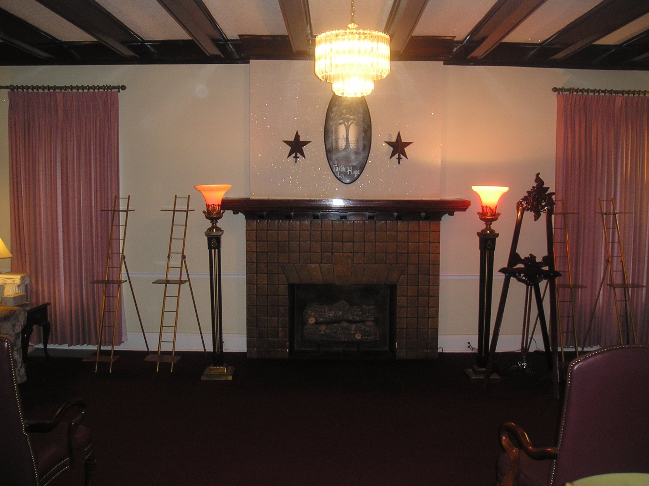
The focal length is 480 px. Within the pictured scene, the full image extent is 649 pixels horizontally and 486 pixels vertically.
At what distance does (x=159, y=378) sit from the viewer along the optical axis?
4.07 m

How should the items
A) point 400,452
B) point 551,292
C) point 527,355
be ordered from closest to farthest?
point 400,452
point 551,292
point 527,355

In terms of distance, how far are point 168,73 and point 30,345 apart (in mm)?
2805

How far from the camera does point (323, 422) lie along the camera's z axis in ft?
10.7

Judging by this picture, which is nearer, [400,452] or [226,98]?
[400,452]

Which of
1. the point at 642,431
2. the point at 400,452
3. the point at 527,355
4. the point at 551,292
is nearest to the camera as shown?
the point at 642,431

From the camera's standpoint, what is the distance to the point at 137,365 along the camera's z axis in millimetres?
4359

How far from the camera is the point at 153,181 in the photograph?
4602 millimetres

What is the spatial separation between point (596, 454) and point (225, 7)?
350 centimetres

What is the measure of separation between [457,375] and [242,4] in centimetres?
343

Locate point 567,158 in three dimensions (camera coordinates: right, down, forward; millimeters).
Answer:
(2291, -800, 4504)

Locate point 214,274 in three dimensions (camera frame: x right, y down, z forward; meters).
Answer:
(-0.96, 0.27, 4.17)

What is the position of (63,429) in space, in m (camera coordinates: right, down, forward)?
(-1.28, 0.92, 2.34)

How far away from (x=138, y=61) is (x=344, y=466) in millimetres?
3928

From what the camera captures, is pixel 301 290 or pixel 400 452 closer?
pixel 400 452

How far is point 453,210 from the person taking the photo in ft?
14.1

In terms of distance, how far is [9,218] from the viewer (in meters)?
4.69

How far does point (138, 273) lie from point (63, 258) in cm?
71

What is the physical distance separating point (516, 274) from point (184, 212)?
3.03 m

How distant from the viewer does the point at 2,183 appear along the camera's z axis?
15.3 feet

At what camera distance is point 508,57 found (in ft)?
14.5

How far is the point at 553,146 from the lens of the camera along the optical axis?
4594 mm

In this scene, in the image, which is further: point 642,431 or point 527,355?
point 527,355
